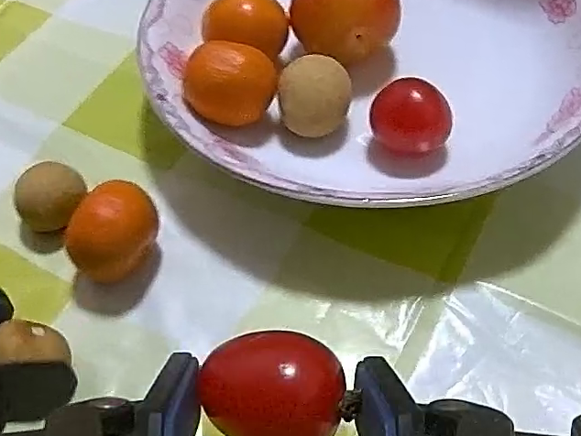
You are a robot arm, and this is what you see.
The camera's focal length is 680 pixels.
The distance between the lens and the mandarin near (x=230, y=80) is 22.8 cm.
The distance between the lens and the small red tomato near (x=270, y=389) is 12.8 cm.
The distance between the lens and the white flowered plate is 26.8 cm.
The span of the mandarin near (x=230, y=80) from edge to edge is 3.3 cm.
